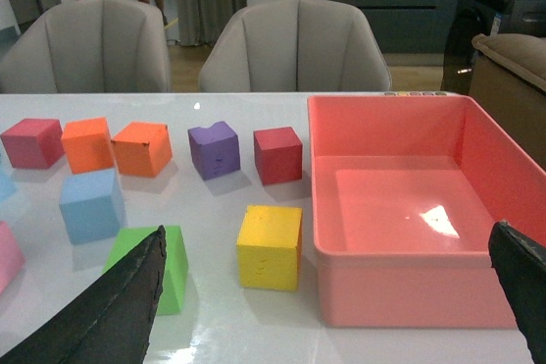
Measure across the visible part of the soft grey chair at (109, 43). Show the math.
Actual span ≈ 42.3 cm
Edges: (14, 45), (165, 43)
Apparent span = sqrt((165 - 14)^2 + (45 - 43)^2) = 151 px
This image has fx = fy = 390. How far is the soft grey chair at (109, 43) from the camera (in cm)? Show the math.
Depth = focal length * actual span / apparent span = 390 * 42.3 / 151 = 109.3 cm
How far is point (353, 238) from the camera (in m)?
0.47
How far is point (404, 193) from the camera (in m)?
0.54
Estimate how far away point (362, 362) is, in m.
0.34
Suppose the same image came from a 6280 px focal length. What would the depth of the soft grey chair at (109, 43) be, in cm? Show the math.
Depth = focal length * actual span / apparent span = 6280 * 42.3 / 151 = 1759.2 cm
